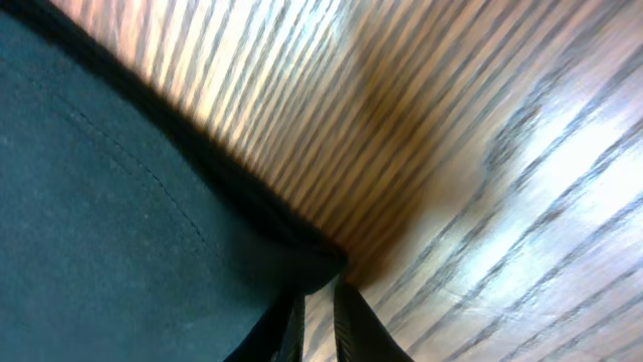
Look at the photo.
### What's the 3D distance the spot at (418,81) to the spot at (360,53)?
1.4 centimetres

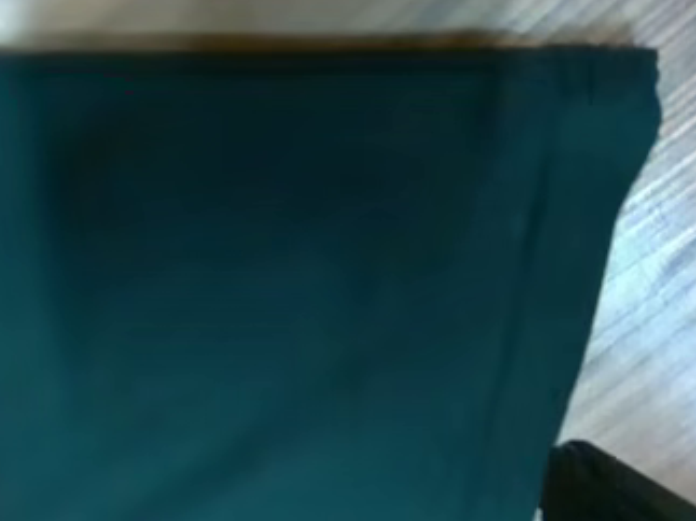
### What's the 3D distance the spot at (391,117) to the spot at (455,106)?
1.4 centimetres

